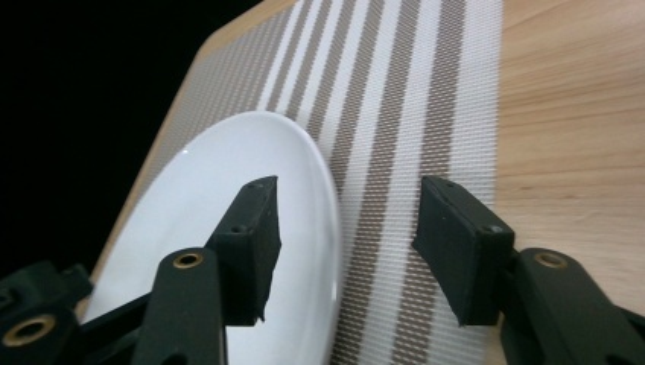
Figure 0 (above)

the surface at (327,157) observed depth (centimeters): 15.9
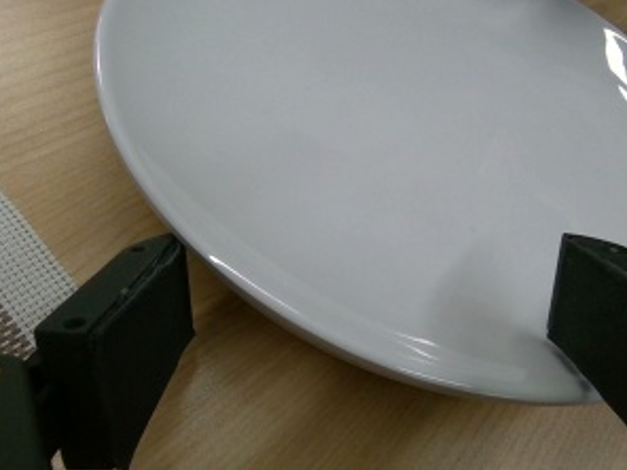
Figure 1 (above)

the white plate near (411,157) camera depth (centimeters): 14.5
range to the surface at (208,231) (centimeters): 9.5
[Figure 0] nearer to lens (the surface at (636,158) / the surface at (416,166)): surface at (636,158)
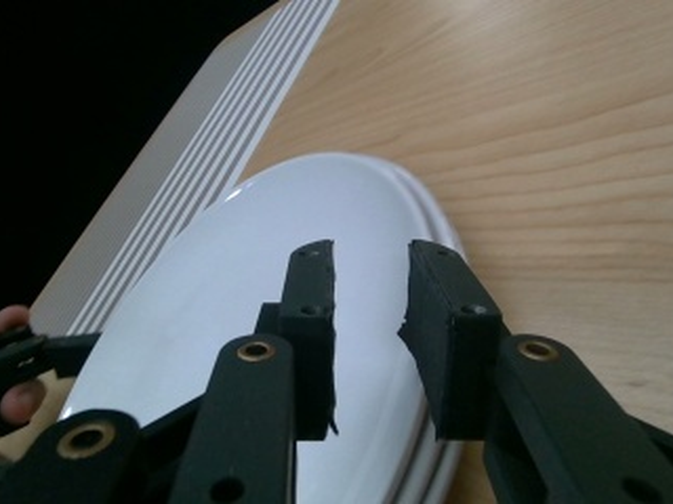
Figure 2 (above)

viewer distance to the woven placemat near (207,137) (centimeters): 44.5
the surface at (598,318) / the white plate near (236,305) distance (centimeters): 15.2
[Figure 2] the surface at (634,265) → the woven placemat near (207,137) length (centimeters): 40.1
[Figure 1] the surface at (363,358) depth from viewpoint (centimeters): 8.4
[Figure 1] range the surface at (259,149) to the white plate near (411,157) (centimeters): 5.0
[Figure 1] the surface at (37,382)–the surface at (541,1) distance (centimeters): 23.4
